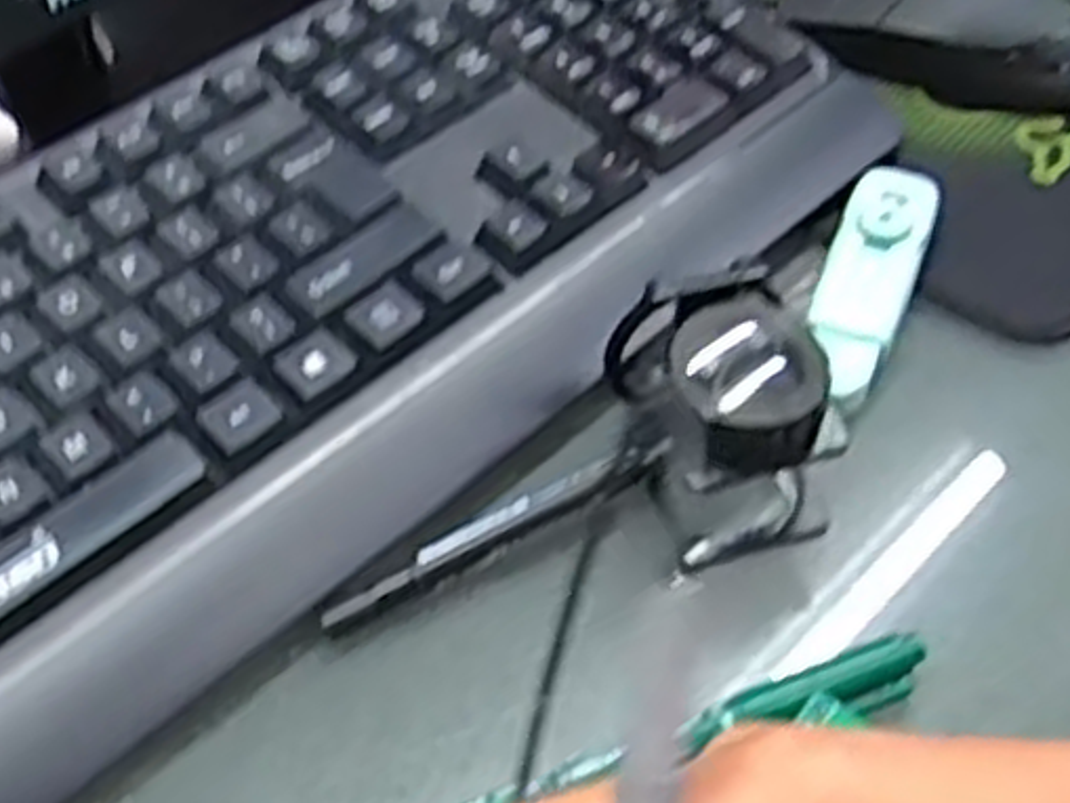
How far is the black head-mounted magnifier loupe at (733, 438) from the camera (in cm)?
34.8
